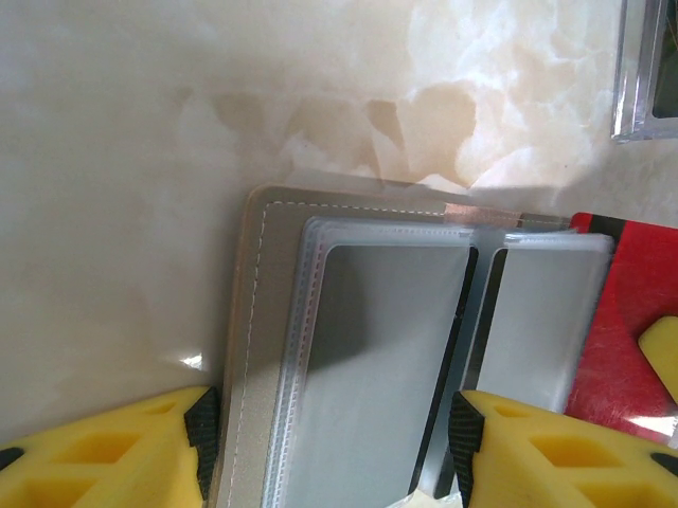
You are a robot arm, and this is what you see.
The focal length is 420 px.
The spot at (x=218, y=380) lies at roughly 0.09 m from the camera.
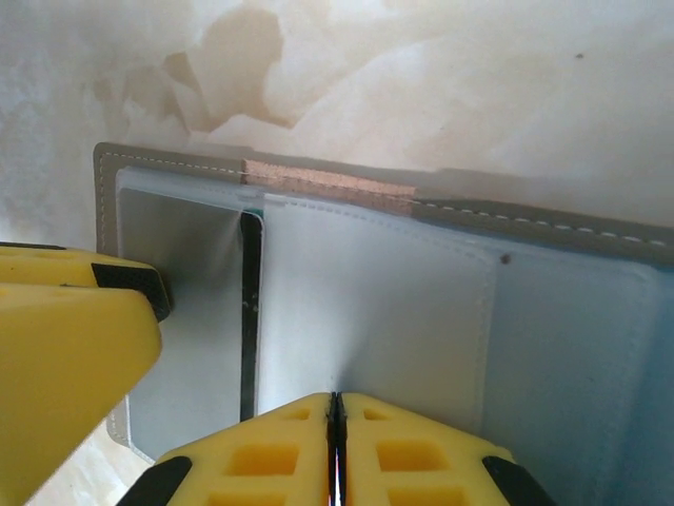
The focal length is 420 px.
The spot at (x=306, y=246) lies at roughly 0.09 m from the camera.
